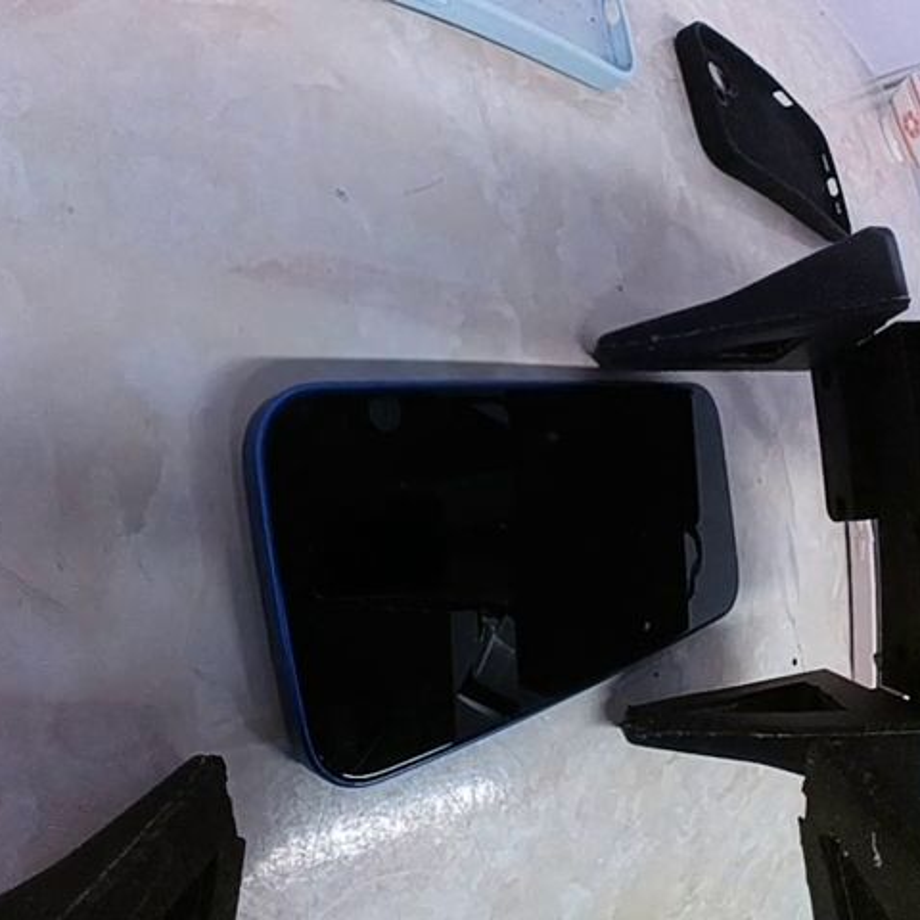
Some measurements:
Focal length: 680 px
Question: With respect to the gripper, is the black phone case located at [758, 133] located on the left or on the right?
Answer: Right

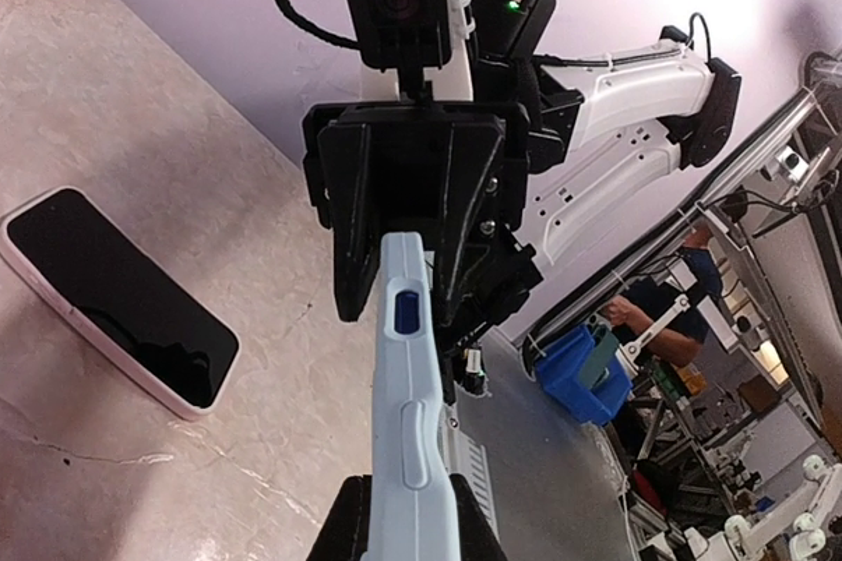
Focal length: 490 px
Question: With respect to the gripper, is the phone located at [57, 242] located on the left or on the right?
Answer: Left

